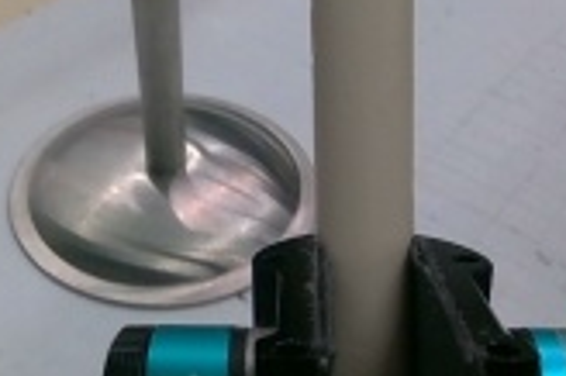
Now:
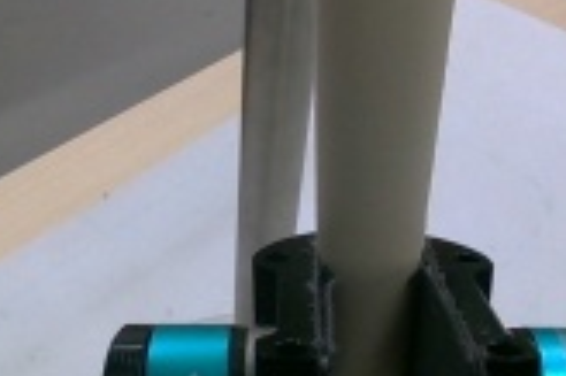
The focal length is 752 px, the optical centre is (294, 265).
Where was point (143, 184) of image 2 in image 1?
[64, 1]
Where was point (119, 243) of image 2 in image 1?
[42, 45]
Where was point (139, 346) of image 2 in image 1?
on the gripper
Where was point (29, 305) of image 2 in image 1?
out of view
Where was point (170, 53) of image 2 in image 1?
out of view
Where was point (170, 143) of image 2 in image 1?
out of view
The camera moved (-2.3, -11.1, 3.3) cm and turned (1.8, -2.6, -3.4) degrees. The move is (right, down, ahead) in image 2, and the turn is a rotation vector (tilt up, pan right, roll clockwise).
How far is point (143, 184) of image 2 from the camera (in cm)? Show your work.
Same point in image 1: (64, 1)
Lens distortion: small
Without the rotation = (64, 1) rotated by (-1.8, 2.6, 3.4) degrees = (118, 18)
Parallax in y = 18 - 184 = -166 px
Pixels from centre = 18 - 265 = -247 px
Depth = (focal length * move down - pixels from centre * move ahead) / parallax = (752 * (-11.1) - (-247) * 3.3) / (-166) = (-8347.2 - (-815.1)) / (-166) = -7532.1 / (-166) = 45.4 cm
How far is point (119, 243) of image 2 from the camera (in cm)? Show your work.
Same point in image 1: (42, 45)
Lens distortion: small
Without the rotation = (42, 45) rotated by (-1.8, 2.6, 3.4) degrees = (94, 60)
Parallax in y = 60 - 243 = -183 px
Pixels from centre = 60 - 265 = -205 px
Depth = (focal length * move down - pixels from centre * move ahead) / parallax = (752 * (-11.1) - (-205) * 3.3) / (-183) = (-8347.2 - (-676.5)) / (-183) = -7670.7 / (-183) = 41.9 cm
